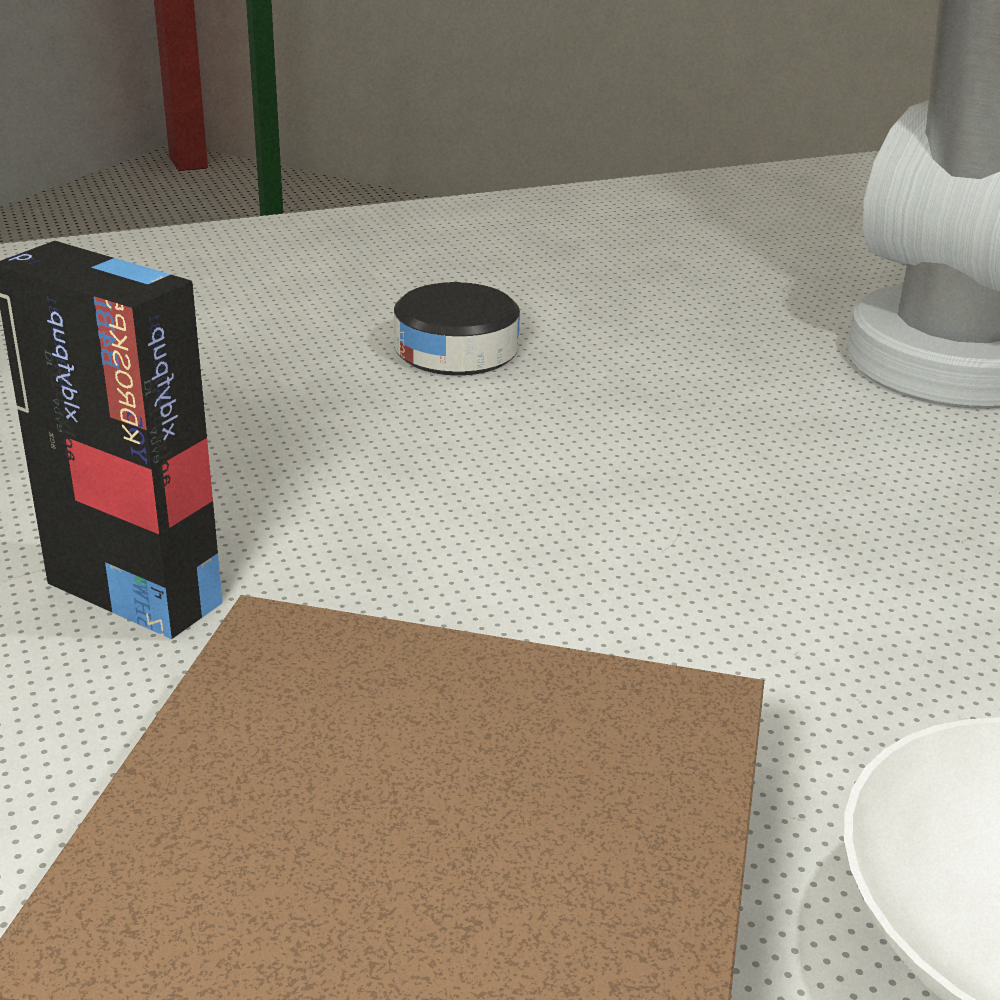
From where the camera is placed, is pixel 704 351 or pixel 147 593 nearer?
pixel 147 593

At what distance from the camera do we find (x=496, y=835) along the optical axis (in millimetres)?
479

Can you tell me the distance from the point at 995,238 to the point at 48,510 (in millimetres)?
570

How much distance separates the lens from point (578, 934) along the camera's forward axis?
1.450 ft

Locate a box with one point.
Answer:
(114,432)

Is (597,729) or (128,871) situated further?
(597,729)

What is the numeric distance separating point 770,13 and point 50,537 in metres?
2.74

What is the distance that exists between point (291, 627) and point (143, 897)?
15.4 cm

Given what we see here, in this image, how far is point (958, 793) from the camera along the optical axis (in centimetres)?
54.2

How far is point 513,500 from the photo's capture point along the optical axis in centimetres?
76.6

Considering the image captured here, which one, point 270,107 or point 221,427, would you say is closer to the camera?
point 221,427

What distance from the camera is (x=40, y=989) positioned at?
1.370ft

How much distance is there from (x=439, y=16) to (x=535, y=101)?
1.076 ft

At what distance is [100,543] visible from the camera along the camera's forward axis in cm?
64.2

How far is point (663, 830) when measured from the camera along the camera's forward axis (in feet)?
1.59

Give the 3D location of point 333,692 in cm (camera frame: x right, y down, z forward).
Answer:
(-6.7, 7.7, 54.4)

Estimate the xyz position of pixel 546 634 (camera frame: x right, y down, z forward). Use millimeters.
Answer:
(23, 65, 658)

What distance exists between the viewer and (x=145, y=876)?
0.46 m
